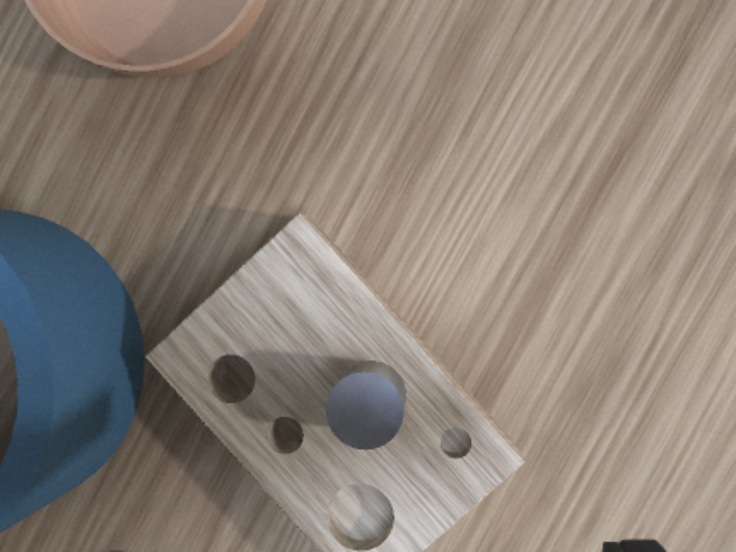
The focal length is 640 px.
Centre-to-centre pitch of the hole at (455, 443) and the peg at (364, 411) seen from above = 2.6 centimeters
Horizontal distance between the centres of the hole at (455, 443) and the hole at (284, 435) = 4.6 centimeters
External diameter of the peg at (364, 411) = 1.9 centimeters
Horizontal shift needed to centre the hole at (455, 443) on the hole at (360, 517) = 3.3 centimeters
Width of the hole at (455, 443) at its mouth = 0.8 centimeters
